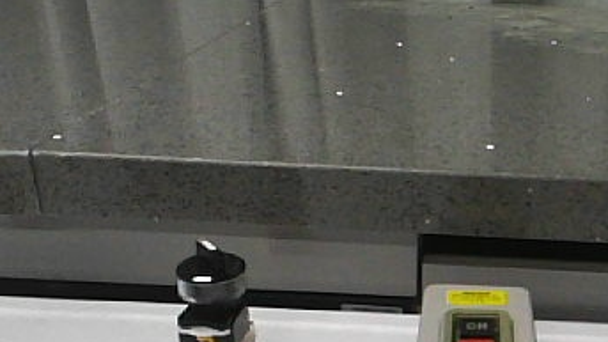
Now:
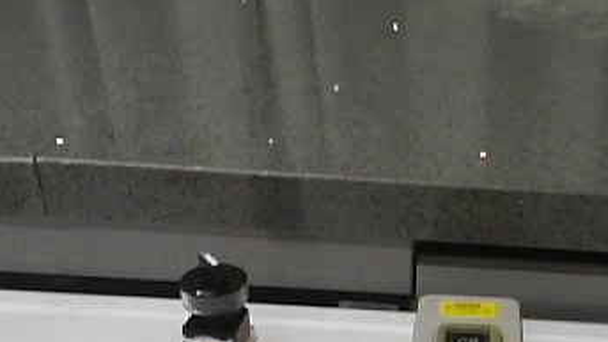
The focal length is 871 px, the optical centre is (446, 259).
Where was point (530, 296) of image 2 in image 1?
[540, 296]
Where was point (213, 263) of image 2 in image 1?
[211, 248]
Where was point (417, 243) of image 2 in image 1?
[422, 238]
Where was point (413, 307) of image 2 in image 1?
[419, 302]
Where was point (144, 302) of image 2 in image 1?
[141, 306]
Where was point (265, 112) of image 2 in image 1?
[266, 114]
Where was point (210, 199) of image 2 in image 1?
[208, 193]
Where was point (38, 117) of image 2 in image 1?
[36, 117]
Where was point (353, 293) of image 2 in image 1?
[356, 295]
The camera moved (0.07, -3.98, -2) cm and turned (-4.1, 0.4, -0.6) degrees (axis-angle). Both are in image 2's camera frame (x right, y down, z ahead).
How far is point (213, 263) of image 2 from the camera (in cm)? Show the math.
Same point in image 1: (211, 248)
Lens distortion: small
Corrected for the turn = (211, 248) rotated by (4.1, -0.4, 0.6) degrees = (204, 183)
Shift in y = 183 - 263 = -80 px
Pixels from centre = 183 - 259 = -76 px
Depth = (focal length * move down - pixels from centre * move ahead) / shift = (871 * (-3.98) - (-76) * (-2)) / (-80) = (-3466.58 - 152) / (-80) = -3618.58 / (-80) = 45.2 cm
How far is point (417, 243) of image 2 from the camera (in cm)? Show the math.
Same point in image 1: (422, 238)
Lens distortion: small
Corrected for the turn = (422, 238) rotated by (4.1, -0.4, 0.6) degrees = (416, 175)
Shift in y = 175 - 243 = -68 px
Pixels from centre = 175 - 259 = -84 px
Depth = (focal length * move down - pixels from centre * move ahead) / shift = (871 * (-3.98) - (-84) * (-2)) / (-68) = (-3466.58 - 168) / (-68) = -3634.58 / (-68) = 53.4 cm
